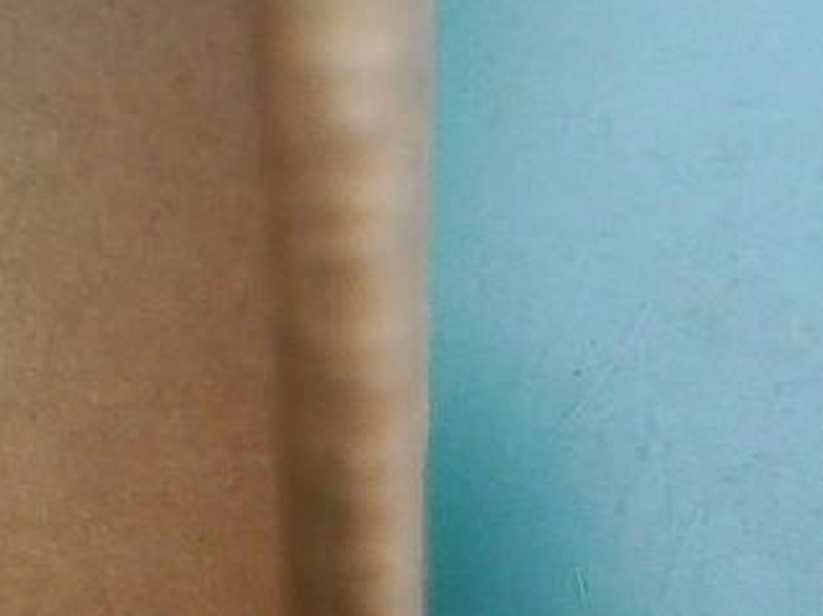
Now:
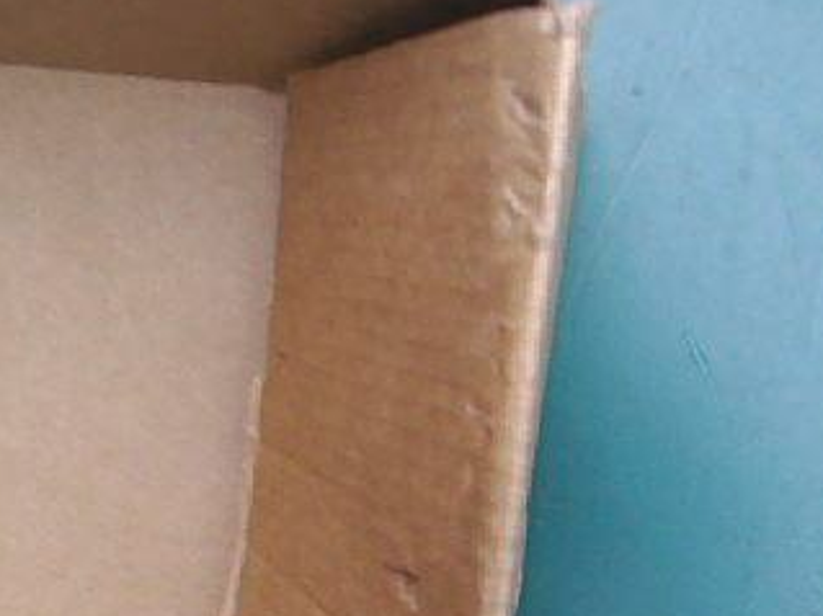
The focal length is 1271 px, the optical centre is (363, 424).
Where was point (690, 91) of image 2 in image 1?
[613, 381]
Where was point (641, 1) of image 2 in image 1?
[591, 308]
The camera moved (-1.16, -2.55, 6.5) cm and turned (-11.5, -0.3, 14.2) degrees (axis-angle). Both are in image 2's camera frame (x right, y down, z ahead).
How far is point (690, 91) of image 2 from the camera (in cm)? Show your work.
Same point in image 1: (613, 381)
Lens distortion: small
Without the rotation = (613, 381) rotated by (11.5, 0.3, -14.2) degrees = (577, 59)
Parallax in x = 577 - 690 = -113 px
Pixels from centre = 577 - 363 = 214 px
Depth = (focal length * move right - pixels from centre * move ahead) / parallax = (1271 * (-1.16) - 214 * 6.5) / (-113) = (-1474.36 - 1391) / (-113) = -2865.36 / (-113) = 25.4 cm
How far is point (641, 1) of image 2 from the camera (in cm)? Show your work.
Same point in image 1: (591, 308)
Lens distortion: small
Without the rotation = (591, 308) rotated by (11.5, 0.3, -14.2) degrees = (539, -12)
Parallax in x = 539 - 641 = -102 px
Pixels from centre = 539 - 363 = 176 px
Depth = (focal length * move right - pixels from centre * move ahead) / parallax = (1271 * (-1.16) - 176 * 6.5) / (-102) = (-1474.36 - 1144) / (-102) = -2618.36 / (-102) = 25.7 cm
